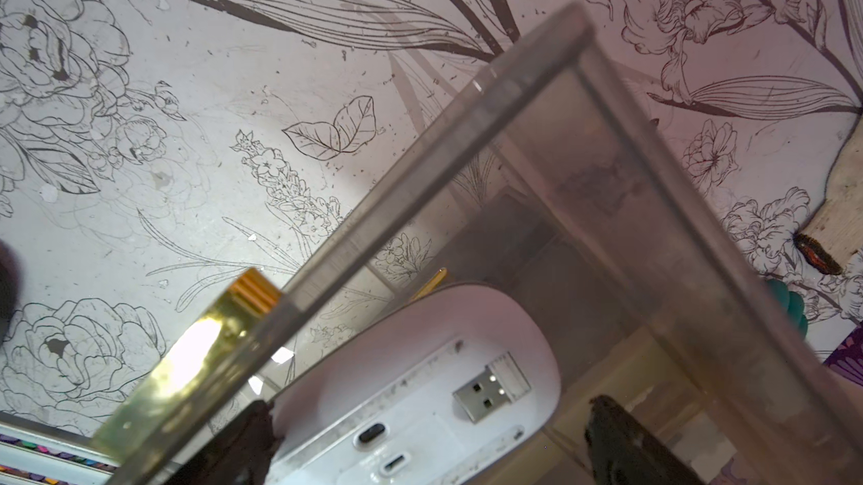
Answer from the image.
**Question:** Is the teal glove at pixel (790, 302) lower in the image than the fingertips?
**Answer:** no

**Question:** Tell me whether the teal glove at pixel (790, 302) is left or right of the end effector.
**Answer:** right

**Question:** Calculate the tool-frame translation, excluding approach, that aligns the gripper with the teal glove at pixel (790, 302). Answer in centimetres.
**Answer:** right 35.8 centimetres; down 13.1 centimetres

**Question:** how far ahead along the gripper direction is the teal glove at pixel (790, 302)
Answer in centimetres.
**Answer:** about 21.4 centimetres

